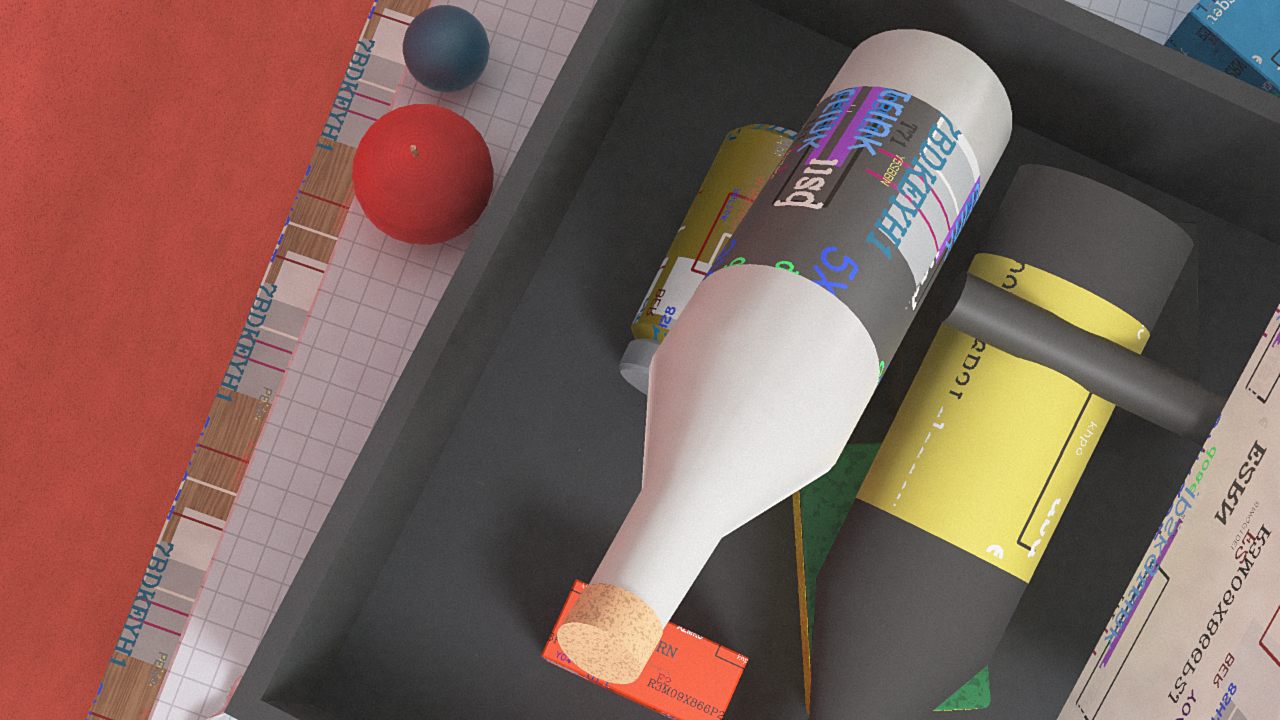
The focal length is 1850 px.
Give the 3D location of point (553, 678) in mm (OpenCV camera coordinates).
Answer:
(-38, 140, 814)

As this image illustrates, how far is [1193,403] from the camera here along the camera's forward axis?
28.01 inches

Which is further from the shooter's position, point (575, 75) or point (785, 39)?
point (785, 39)

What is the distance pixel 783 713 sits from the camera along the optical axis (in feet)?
2.66

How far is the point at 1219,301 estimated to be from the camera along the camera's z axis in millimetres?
850

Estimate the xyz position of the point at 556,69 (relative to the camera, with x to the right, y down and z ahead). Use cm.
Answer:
(-3.9, -13.7, 87.3)

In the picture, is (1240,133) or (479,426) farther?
(479,426)

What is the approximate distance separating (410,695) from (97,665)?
2.411ft

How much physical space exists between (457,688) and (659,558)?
0.777 feet

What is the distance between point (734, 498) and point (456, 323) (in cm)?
15.5

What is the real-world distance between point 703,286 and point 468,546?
0.21 meters

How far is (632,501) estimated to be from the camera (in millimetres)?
830

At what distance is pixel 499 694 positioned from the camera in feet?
2.67

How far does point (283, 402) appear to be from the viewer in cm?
84.1

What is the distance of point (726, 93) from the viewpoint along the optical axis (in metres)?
0.87

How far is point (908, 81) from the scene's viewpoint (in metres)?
0.73

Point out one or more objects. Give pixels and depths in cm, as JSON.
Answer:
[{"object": "ball", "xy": [446, 48], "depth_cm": 83.4}]

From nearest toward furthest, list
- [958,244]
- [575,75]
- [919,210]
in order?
1. [919,210]
2. [575,75]
3. [958,244]
